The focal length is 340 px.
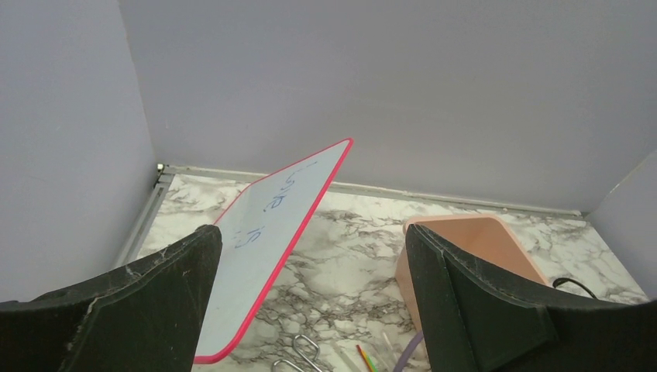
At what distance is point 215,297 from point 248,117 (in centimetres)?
43.5

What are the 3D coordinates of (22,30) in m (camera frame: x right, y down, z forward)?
(-0.344, -0.177, 0.371)

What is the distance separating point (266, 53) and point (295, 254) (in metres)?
0.39

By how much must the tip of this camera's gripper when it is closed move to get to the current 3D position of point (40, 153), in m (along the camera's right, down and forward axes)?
(-0.356, -0.064, 0.265)

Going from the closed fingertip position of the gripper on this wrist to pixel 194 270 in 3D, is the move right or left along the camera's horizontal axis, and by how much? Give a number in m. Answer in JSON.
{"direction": "left", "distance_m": 0.041}

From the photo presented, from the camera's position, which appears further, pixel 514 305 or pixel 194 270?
pixel 194 270

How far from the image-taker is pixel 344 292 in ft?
2.07

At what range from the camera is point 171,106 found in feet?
2.28

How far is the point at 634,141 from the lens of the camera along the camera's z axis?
79.5 cm

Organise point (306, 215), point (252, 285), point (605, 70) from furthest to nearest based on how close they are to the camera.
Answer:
point (605, 70) > point (306, 215) > point (252, 285)

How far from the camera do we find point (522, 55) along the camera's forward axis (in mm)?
641

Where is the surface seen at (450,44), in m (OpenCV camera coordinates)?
(0.222, -0.271, 0.622)

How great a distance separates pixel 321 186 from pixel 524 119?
0.54m

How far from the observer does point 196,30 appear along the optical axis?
0.59 metres

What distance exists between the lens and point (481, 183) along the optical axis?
2.864 feet

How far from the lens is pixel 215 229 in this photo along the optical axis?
143 mm

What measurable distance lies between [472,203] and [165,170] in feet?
2.56

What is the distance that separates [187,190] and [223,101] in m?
0.21

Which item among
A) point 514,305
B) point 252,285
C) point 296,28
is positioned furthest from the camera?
point 296,28

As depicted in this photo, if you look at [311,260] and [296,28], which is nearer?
[296,28]

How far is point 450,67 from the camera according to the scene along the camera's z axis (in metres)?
0.65

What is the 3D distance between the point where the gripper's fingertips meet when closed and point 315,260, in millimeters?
536

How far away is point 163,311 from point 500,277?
93 millimetres

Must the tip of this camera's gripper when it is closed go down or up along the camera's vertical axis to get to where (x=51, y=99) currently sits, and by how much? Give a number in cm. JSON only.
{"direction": "up", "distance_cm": 13.4}

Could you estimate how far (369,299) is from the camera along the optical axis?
0.63 meters

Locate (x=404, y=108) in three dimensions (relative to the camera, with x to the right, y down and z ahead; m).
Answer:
(0.154, -0.173, 0.715)

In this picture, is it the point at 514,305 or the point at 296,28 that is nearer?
the point at 514,305
